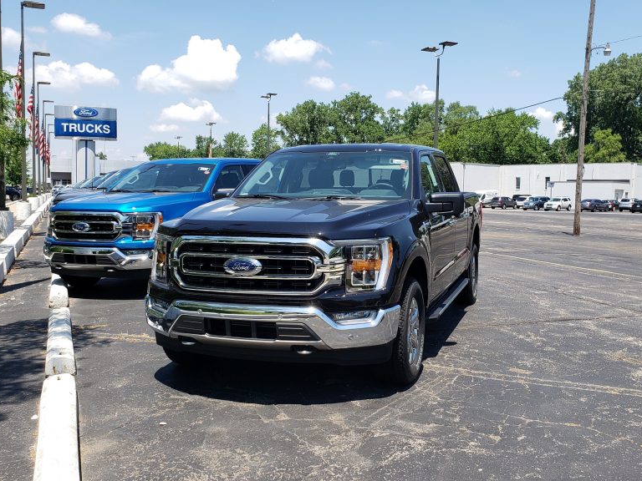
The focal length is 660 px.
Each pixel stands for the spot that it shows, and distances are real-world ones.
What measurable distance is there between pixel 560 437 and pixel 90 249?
255 inches

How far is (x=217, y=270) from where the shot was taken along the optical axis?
4674mm

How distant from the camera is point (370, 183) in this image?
5.93 m

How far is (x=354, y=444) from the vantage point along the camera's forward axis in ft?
13.1

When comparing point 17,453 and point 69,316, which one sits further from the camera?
point 69,316

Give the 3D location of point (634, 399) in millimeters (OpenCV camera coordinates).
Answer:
(2345, 1190, 4830)

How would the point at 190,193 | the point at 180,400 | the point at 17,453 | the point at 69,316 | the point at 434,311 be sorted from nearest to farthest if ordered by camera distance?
the point at 17,453 < the point at 180,400 < the point at 434,311 < the point at 69,316 < the point at 190,193

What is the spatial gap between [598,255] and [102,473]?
15.4 metres

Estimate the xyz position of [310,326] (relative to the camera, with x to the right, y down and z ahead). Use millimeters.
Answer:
(-68, 570, 4394)

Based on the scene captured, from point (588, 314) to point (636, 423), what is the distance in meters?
4.01

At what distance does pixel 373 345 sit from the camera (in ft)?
14.9

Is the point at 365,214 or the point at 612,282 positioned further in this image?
the point at 612,282

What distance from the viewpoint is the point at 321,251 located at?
14.7 ft

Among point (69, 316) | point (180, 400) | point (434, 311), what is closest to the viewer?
point (180, 400)

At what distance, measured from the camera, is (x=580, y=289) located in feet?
33.7

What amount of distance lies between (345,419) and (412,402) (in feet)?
1.97

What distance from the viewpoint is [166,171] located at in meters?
10.6

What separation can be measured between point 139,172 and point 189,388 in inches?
253

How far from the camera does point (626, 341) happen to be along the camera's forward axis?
21.9 ft

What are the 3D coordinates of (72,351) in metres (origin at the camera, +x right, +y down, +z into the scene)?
(-2.06, 0.92, 5.57)

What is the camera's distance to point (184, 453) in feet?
12.8

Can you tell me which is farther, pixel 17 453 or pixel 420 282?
pixel 420 282

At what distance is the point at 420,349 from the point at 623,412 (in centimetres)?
156
